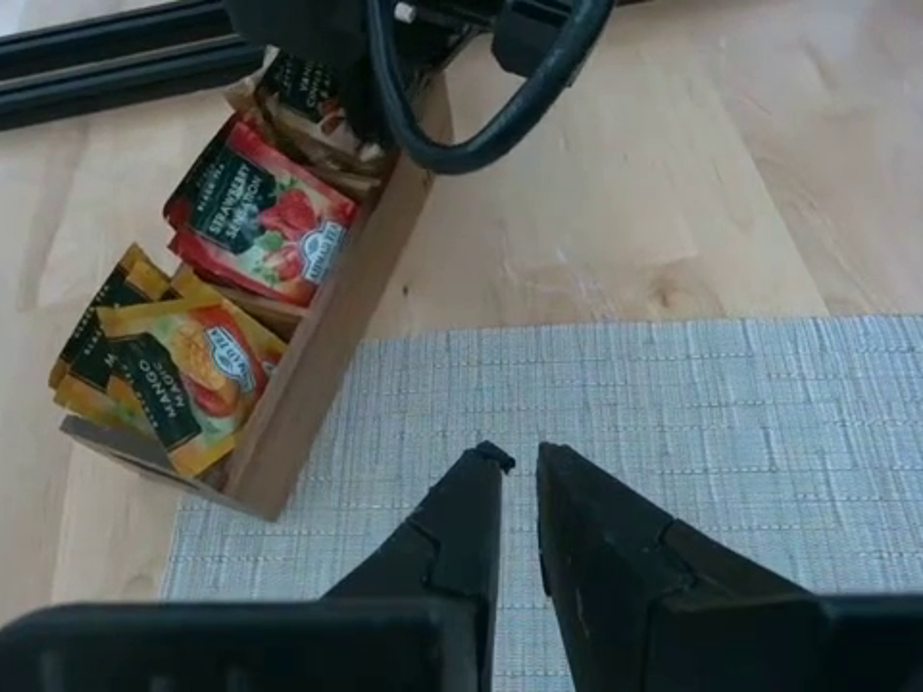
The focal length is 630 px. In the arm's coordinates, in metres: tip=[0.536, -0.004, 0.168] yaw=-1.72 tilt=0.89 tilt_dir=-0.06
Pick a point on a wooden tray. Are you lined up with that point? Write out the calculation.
Wooden tray: at (314, 366)
Going straight down, the gripper lands at: (525, 605)
Offset right in the picture ≈ -0.087 m
Offset up in the picture ≈ 0.095 m
Picture right, in the arm's axes = (cos(yaw), sin(yaw)) = (cos(-1.72), sin(-1.72)) = (-0.149, -0.989)
Picture up, in the arm's axes = (-sin(yaw), cos(yaw)) = (0.989, -0.149)
Move = offset right · picture right + offset up · picture up = -0.087 · (-0.149, -0.989) + 0.095 · (0.989, -0.149) = (0.107, 0.072) m
Target = tip + move = (0.536, -0.004) + (0.107, 0.072) = (0.643, 0.068) m
Distance to move = √(0.107² + 0.072²) = 0.129 m
Lined up (within 0.02 m)? 0.129 ≥ 0.02, so no
